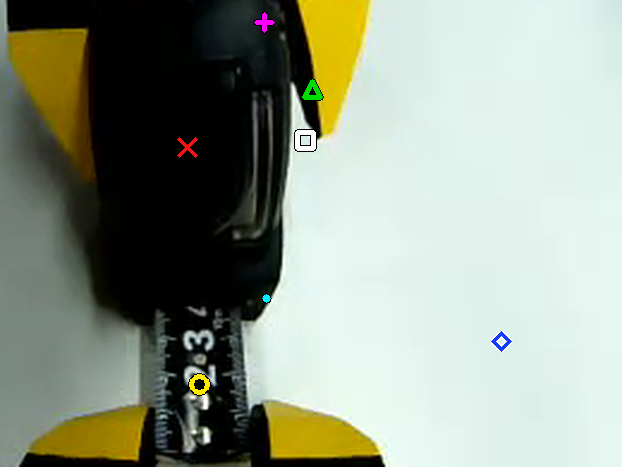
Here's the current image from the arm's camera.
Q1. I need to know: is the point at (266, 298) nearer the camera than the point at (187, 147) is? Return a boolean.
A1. false

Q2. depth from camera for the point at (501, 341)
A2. 6.1 in

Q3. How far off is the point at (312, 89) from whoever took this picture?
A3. 5.3 in

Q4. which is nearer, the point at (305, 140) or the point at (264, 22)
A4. the point at (264, 22)

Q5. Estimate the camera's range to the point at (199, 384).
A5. 4.8 in

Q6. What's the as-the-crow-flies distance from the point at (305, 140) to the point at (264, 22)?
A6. 3.7 in

